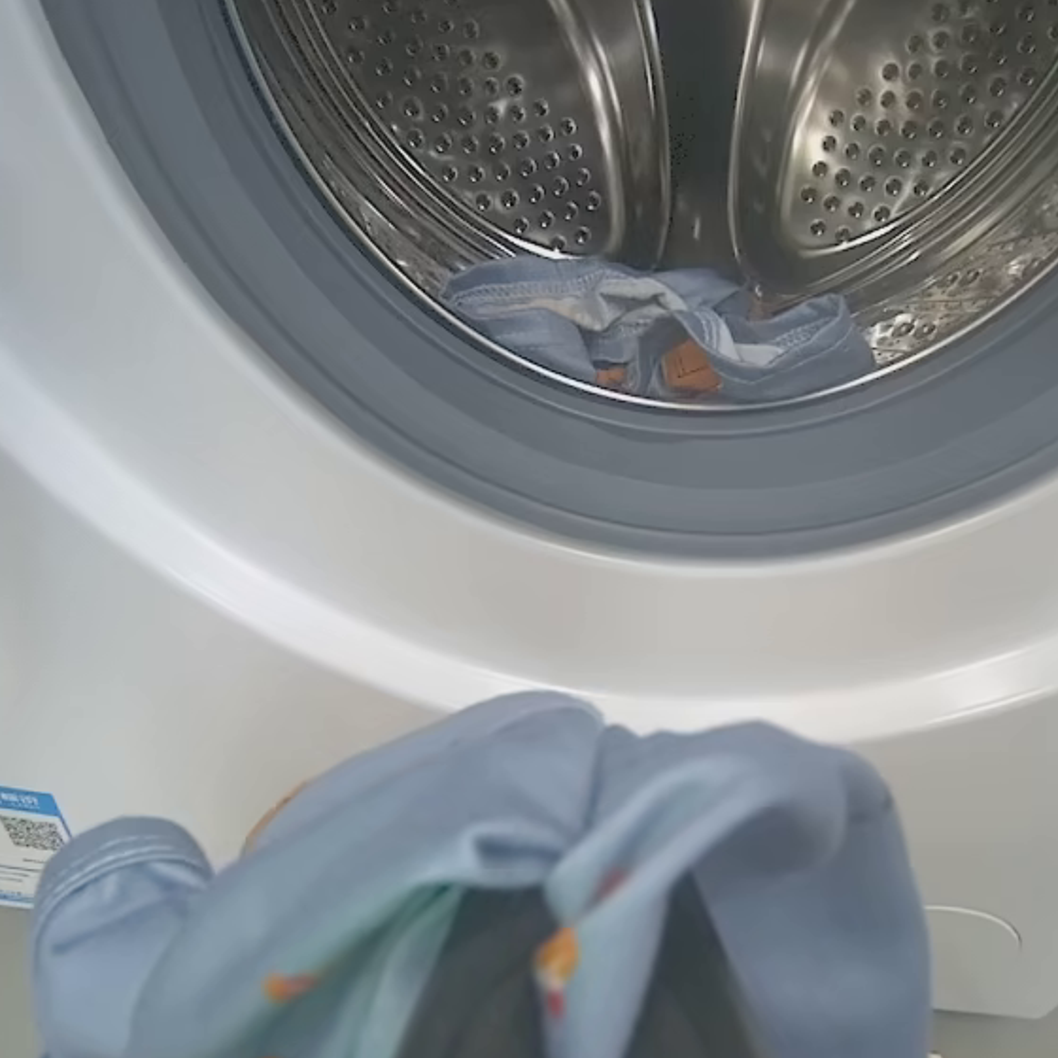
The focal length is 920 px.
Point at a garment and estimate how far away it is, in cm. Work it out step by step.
Position in the image: (788, 359)
Edge pixels: (452, 311), (869, 352)
Span in the image = √((869 - 452)² + (352 - 311)²) = 419 px
Actual span ≈ 14.7 cm
Distance = focal length × actual span / span in the image = 920 × 14.7 / 419 = 32.3 cm
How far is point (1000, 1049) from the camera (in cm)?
49.8
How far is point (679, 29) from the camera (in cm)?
43.8
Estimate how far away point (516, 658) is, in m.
0.33
